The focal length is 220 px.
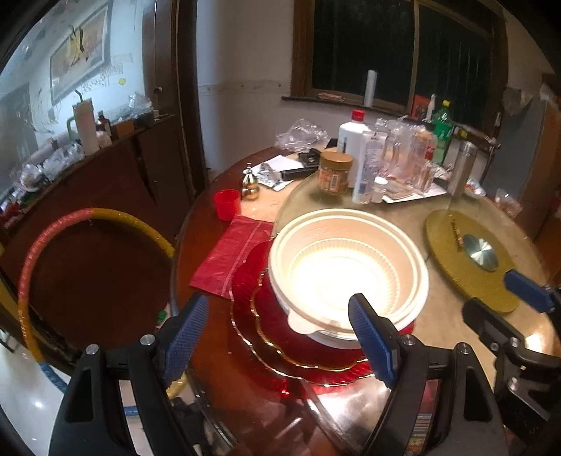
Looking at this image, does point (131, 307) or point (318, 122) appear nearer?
point (131, 307)

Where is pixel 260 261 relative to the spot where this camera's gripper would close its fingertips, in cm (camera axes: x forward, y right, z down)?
(12.2, -2.1, -0.7)

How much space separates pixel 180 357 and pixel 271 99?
168.9cm

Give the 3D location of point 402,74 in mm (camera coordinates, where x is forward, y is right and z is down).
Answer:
(1065, 928, -1220)

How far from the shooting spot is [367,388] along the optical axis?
19.1cm

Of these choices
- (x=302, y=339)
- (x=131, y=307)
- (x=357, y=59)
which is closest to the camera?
(x=302, y=339)

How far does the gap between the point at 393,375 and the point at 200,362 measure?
0.229 metres

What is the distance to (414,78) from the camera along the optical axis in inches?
41.09

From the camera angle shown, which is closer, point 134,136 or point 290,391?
point 290,391

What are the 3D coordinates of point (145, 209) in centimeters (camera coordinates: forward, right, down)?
(100.0, -71.5, -15.0)

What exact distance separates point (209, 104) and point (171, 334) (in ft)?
6.094

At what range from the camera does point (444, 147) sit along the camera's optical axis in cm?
69.2

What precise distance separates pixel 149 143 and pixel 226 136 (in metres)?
0.809

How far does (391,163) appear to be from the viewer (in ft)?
1.480

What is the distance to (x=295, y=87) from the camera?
1277 millimetres

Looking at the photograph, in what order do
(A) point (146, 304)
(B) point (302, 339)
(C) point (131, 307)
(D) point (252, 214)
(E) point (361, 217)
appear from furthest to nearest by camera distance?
(A) point (146, 304) → (C) point (131, 307) → (D) point (252, 214) → (E) point (361, 217) → (B) point (302, 339)

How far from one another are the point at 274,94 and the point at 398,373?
169.7 centimetres

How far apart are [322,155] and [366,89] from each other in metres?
1.289

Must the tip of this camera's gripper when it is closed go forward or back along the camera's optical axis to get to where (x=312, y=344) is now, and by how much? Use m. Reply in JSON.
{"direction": "forward", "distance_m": 0.047}

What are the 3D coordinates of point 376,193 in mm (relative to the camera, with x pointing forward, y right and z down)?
(425, 211, -94)

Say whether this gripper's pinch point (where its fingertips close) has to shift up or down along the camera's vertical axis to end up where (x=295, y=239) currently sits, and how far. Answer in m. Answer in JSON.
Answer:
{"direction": "up", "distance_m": 0.033}

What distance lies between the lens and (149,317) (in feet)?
2.976

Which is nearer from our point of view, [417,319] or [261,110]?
[417,319]

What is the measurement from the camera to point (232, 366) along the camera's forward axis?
216mm

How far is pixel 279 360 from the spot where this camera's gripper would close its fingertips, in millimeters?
78

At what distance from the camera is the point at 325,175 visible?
0.423 meters

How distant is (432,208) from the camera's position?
1.588 feet
